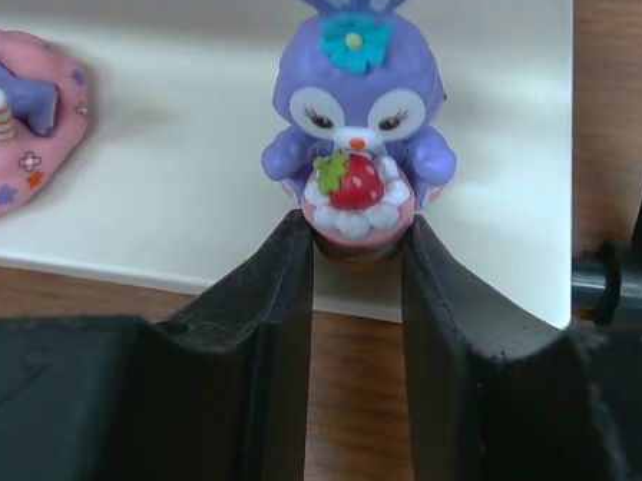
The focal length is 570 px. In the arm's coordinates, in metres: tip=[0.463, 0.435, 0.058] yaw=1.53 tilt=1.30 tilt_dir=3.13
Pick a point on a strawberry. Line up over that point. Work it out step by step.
Strawberry: at (357, 183)
Going straight down, the gripper lands at: (357, 225)
Offset right in the image ≈ 0.004 m
Offset up in the image ≈ -0.001 m
Image right, in the arm's axes = (cos(yaw), sin(yaw)) = (cos(1.53), sin(1.53)) = (0.041, 0.999)
Image up, in the arm's axes = (-sin(yaw), cos(yaw)) = (-0.999, 0.041)
Move = offset right × image right + offset up × image up = 0.004 × (0.041, 0.999) + (-0.001) × (-0.999, 0.041) = (0.001, 0.004) m
Goal = tip + move = (0.463, 0.435) + (0.001, 0.004) = (0.464, 0.439) m
Distance to move = √(0.001² + 0.004²) = 0.004 m
Lined up already (within 0.02 m)? 0.004 < 0.02, so yes
